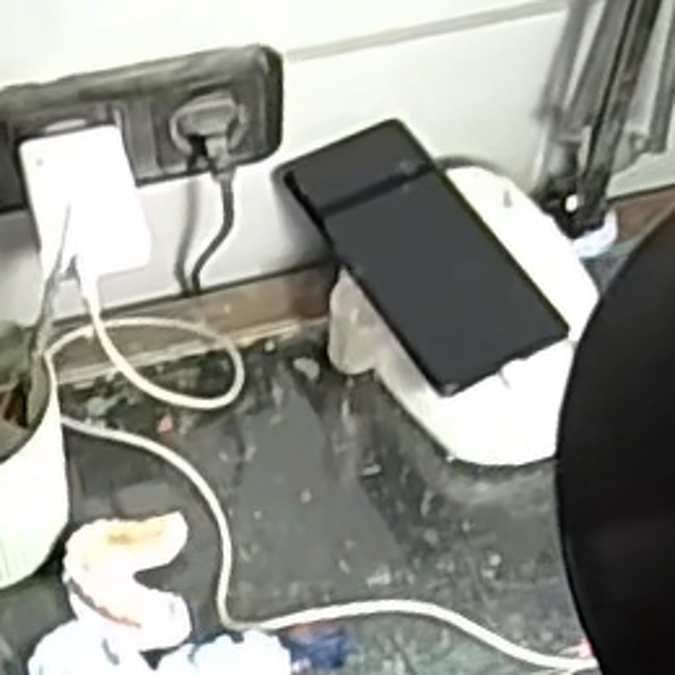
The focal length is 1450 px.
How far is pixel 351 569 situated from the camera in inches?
27.83

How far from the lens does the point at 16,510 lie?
67.1cm

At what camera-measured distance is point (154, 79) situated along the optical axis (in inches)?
27.43

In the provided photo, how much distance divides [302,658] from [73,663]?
0.348 ft

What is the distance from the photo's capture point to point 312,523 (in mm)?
726

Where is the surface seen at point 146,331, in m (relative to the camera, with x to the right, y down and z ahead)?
(-0.105, -0.004, 0.791)

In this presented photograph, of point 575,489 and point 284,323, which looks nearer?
point 575,489

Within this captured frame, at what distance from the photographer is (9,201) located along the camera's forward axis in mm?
723

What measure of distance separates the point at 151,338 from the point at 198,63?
166 millimetres

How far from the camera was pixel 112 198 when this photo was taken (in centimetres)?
67.8

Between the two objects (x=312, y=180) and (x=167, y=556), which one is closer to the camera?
(x=167, y=556)

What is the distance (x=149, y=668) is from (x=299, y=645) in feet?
0.24

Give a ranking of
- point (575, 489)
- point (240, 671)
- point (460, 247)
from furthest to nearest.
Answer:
point (460, 247) → point (240, 671) → point (575, 489)

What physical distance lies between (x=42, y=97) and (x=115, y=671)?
10.73 inches

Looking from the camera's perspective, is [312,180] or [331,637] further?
[312,180]

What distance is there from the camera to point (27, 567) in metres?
0.68

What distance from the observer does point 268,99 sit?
73.3cm

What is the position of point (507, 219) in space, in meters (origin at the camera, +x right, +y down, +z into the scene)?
(0.087, -0.060, 0.750)

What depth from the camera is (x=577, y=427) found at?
28.9 cm

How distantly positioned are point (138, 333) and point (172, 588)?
0.16 meters

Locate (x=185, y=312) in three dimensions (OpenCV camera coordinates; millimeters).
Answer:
(-85, -14, 808)

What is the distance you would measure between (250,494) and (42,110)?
0.719ft

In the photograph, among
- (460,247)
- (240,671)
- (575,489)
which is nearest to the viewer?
(575,489)
